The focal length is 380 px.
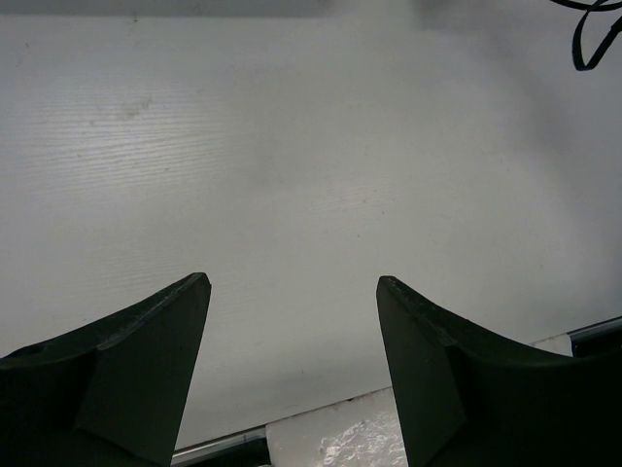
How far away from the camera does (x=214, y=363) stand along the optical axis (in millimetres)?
372

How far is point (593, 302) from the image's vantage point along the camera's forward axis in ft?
1.648

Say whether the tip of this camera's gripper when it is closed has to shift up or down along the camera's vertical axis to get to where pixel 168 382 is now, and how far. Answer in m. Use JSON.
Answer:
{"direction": "down", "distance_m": 0.024}

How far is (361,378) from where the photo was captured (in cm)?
41.2

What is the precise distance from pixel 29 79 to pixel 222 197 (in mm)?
196

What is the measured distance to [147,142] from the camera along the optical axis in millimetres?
358

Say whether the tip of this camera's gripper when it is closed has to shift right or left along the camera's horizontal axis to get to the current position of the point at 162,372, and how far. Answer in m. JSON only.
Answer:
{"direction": "left", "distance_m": 0.034}

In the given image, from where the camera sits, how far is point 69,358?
2.61 inches

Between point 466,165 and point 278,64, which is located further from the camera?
point 466,165

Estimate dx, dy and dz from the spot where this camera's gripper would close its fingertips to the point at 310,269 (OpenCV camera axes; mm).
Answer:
(9, 15, 250)

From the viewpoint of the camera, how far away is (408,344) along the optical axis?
108 mm

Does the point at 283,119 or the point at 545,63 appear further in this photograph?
the point at 545,63

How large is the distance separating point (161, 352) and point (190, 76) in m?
0.337

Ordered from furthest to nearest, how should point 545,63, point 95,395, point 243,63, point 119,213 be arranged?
point 545,63 → point 243,63 → point 119,213 → point 95,395

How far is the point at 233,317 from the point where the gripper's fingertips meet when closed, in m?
0.246

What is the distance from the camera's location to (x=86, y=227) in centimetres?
34.3

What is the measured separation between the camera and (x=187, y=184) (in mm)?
368

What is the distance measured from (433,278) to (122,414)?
1.320ft

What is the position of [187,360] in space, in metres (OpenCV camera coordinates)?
(-0.039, 0.040, 0.124)

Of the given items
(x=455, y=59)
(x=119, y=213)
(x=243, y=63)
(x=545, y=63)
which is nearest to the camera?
(x=119, y=213)

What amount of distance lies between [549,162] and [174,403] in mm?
535

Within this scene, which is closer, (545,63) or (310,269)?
(310,269)

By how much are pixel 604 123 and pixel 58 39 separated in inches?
25.71

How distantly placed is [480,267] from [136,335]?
444 millimetres

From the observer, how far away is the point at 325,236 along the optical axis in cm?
40.4

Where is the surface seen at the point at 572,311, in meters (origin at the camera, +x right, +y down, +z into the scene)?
(0.349, 0.095, 0.493)

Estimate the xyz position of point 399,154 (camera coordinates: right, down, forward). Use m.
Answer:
(0.105, -0.096, 0.429)
